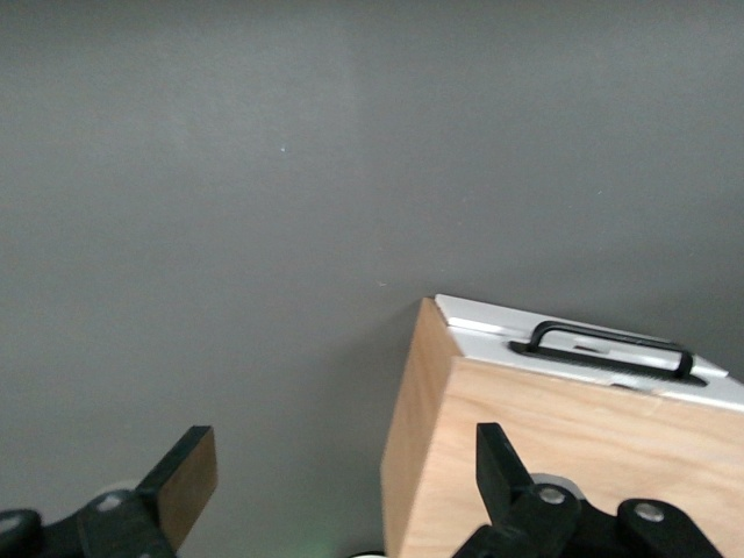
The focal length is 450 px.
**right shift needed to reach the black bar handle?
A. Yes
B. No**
A. Yes

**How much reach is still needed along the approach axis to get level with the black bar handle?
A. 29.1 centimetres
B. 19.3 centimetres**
A. 29.1 centimetres

